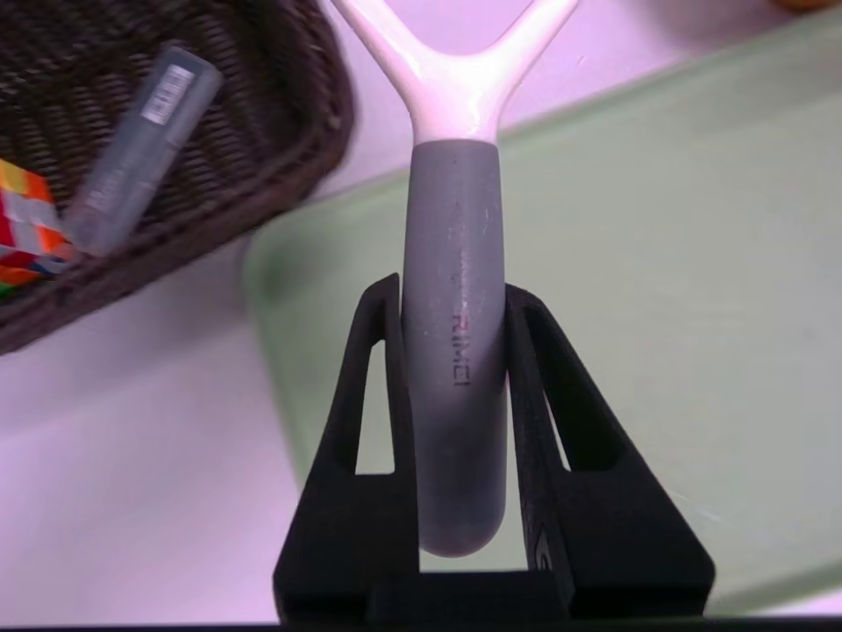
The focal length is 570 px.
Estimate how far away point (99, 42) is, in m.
0.331
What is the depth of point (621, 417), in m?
0.290
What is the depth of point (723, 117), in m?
0.302
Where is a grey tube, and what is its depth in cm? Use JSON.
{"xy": [142, 149], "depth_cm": 31.2}
